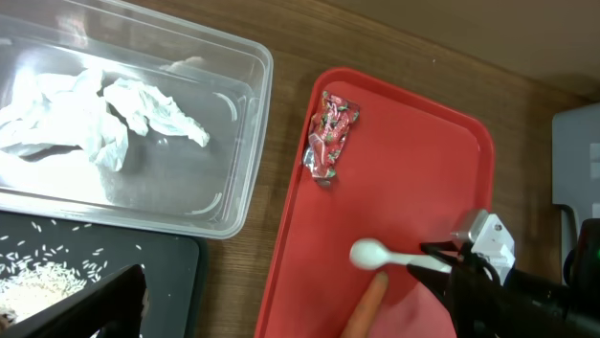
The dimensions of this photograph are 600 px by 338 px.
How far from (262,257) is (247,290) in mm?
41

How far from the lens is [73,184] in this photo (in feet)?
1.04

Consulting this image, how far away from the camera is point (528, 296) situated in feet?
0.97

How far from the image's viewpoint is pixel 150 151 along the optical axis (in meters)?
0.34

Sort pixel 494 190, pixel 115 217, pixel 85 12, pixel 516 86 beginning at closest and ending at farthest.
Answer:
pixel 115 217 < pixel 85 12 < pixel 494 190 < pixel 516 86

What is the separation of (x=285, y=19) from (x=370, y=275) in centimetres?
35.8

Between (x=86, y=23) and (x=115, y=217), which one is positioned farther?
(x=86, y=23)

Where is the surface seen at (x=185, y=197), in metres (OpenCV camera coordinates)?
(-0.128, 0.032, 0.345)

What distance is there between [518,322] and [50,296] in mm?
380

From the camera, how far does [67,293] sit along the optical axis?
0.985 ft

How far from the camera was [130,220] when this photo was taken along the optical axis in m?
0.24

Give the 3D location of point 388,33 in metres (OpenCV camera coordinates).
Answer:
(0.135, -0.204, 0.470)

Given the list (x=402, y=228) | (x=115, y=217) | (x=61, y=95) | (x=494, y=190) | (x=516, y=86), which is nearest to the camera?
(x=115, y=217)

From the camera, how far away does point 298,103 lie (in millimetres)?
409

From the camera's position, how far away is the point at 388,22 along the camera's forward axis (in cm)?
46.7

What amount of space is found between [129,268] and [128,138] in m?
0.29

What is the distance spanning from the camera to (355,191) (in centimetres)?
41.0

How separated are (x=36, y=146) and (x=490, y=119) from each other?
60.6 centimetres

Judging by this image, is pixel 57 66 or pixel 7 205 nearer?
pixel 7 205

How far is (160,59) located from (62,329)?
0.35m

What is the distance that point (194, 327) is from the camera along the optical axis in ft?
1.08

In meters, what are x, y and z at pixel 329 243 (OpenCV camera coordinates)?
(0.037, 0.093, 0.388)

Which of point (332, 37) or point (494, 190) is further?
point (494, 190)
